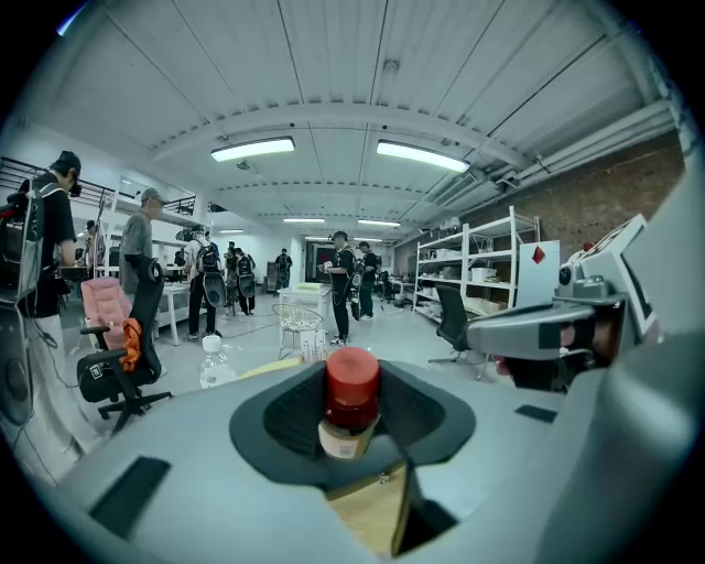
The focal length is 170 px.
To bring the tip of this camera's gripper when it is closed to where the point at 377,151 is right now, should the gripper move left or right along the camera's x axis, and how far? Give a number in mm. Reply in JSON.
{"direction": "right", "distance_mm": 291}

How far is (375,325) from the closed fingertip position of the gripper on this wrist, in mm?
3346

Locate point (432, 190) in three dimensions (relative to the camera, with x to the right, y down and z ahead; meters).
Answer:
(1.651, -1.879, 2.977)

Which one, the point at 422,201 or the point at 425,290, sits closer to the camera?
the point at 422,201

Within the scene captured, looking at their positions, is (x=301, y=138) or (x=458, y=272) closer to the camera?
(x=301, y=138)

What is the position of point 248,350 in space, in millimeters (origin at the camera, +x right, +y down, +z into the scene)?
(-1344, 907, 1857)

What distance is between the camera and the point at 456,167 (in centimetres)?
172.1

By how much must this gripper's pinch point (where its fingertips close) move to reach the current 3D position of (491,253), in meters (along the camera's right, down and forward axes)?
(1.933, -0.432, 1.786)

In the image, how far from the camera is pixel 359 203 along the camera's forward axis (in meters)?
4.07

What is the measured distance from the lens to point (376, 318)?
12.423 feet

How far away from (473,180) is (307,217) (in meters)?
4.03

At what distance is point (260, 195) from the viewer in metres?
3.56

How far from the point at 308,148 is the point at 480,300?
11.477 feet

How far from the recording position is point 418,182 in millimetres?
2859

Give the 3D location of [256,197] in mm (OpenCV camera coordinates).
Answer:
(-2458, -2140, 3650)

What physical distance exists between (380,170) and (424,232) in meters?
2.13

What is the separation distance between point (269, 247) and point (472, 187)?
16.706 ft

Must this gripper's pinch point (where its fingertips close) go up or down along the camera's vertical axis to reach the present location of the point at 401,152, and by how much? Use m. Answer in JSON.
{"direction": "up", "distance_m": 1.574}

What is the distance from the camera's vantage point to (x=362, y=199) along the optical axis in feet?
12.62

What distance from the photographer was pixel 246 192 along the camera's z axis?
125.82 inches

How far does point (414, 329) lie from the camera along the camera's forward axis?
10.140ft

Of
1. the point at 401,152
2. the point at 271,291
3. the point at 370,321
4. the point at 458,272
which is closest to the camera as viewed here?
the point at 401,152

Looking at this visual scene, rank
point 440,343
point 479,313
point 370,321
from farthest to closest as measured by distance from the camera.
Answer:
point 370,321
point 440,343
point 479,313

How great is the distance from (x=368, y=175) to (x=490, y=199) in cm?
238.0

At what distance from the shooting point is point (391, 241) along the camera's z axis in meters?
5.00

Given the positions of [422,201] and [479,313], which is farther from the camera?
[422,201]

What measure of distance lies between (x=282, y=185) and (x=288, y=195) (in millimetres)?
469
